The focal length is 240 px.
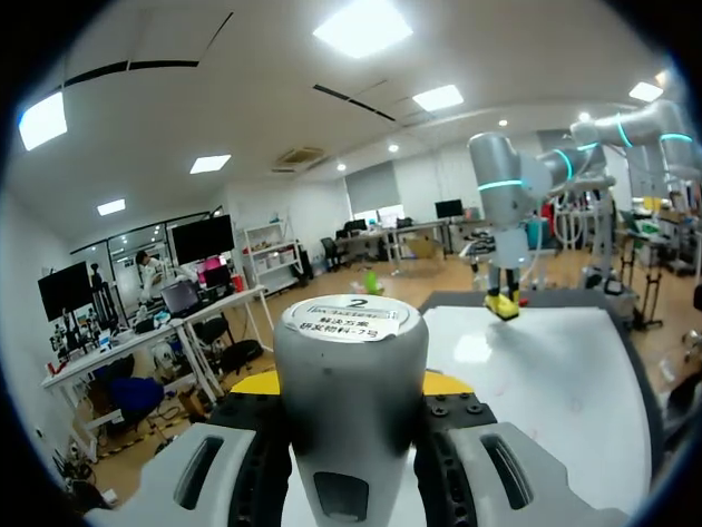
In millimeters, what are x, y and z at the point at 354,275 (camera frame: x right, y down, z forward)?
(81, 255, 4901)

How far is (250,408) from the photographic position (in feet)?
0.21

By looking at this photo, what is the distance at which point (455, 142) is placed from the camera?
4286mm

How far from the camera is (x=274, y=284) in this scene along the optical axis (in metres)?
4.86

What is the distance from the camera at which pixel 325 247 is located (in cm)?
582.2

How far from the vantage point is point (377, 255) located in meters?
5.72

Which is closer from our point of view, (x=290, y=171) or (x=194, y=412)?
(x=194, y=412)

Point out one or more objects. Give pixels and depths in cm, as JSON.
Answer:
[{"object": "probe", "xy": [349, 397], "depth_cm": 5.9}]

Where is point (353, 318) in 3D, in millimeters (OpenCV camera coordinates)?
(1, 17, 73)

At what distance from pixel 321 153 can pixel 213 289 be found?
336.2cm

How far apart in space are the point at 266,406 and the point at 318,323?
0.04 meters

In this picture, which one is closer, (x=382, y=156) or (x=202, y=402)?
(x=202, y=402)

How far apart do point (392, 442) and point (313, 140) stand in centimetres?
412.9

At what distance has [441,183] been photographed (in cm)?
477.5

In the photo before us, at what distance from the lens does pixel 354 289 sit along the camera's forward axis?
2.83 metres

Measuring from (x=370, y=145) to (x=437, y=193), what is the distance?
6.129ft

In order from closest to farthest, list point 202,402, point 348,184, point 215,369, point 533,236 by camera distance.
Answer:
point 533,236 → point 202,402 → point 215,369 → point 348,184

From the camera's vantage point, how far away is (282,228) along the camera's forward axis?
512.5 cm
